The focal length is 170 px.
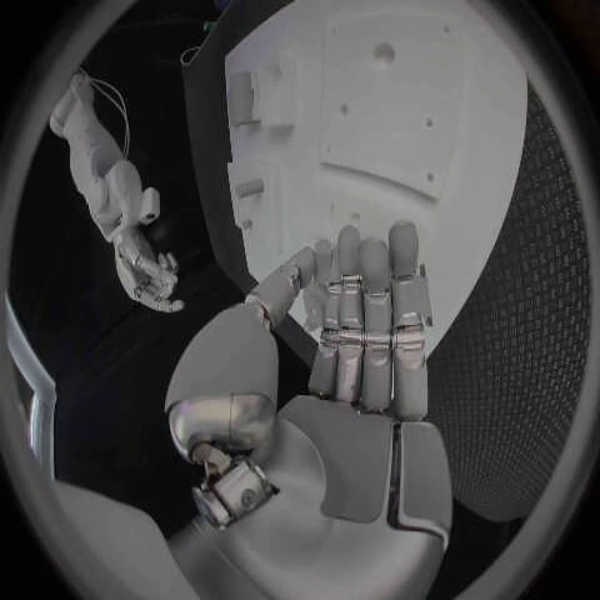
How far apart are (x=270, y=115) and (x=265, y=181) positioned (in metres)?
0.077

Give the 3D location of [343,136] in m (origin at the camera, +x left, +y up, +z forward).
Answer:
(-0.034, 0.109, 0.116)

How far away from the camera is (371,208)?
0.425 ft

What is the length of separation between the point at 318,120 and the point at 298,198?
0.078m

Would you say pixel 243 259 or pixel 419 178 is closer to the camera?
pixel 419 178

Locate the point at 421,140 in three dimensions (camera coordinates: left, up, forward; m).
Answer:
(-0.079, 0.084, 0.077)

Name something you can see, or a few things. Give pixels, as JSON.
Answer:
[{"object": "board", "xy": [413, 113]}]

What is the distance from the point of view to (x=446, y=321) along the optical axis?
121 millimetres

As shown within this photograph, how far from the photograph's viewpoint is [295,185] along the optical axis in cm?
18.7

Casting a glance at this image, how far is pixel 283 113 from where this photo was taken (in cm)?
13.2

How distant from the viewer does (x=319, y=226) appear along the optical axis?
185mm

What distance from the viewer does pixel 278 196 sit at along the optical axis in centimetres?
21.1

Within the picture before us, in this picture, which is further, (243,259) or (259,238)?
(243,259)

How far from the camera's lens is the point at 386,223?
12.5 cm

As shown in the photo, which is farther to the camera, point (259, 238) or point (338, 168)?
point (259, 238)

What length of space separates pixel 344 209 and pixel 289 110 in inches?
4.05

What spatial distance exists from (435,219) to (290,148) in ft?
0.523

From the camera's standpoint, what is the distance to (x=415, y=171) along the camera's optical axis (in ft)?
0.295
